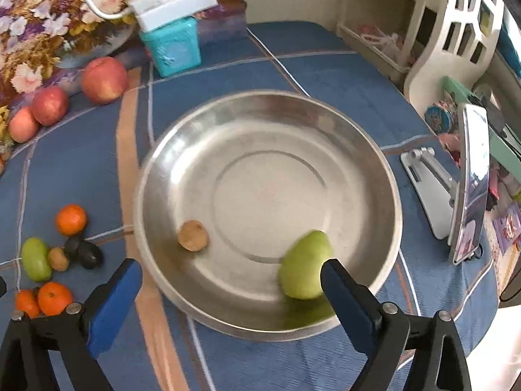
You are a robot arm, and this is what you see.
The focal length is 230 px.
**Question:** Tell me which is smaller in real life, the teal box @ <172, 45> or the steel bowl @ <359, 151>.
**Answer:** The teal box.

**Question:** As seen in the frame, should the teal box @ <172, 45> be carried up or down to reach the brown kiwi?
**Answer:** Down.

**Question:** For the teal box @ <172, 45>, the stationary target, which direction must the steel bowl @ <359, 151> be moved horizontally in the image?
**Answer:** Left.

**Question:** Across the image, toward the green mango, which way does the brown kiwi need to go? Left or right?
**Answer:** Right.

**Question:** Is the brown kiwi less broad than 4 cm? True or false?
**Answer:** True.

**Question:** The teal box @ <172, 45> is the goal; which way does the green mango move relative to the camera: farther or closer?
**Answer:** Farther.

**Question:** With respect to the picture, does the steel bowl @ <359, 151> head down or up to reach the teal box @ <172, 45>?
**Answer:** Up.

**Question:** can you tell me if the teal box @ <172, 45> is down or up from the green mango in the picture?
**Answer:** Up.

